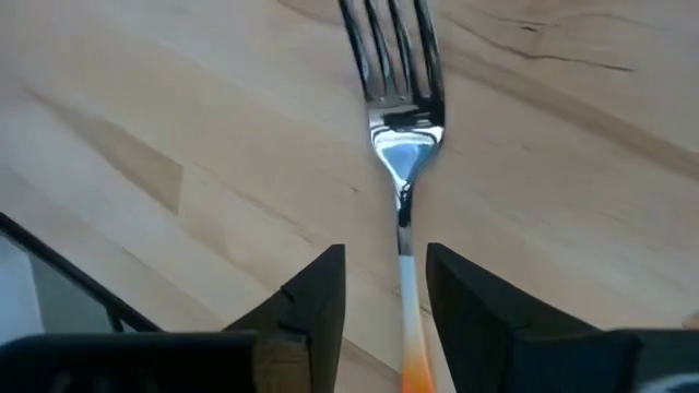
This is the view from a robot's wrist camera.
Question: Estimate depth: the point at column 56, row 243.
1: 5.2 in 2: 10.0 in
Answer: 2: 10.0 in

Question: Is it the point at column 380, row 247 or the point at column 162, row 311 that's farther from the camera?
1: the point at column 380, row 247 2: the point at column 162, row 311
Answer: 2: the point at column 162, row 311

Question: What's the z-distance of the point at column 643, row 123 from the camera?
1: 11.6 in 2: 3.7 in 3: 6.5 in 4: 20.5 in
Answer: 2: 3.7 in

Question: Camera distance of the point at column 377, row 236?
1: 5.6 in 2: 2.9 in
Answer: 1: 5.6 in

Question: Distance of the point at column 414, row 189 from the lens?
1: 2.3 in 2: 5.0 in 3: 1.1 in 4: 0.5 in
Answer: 2: 5.0 in

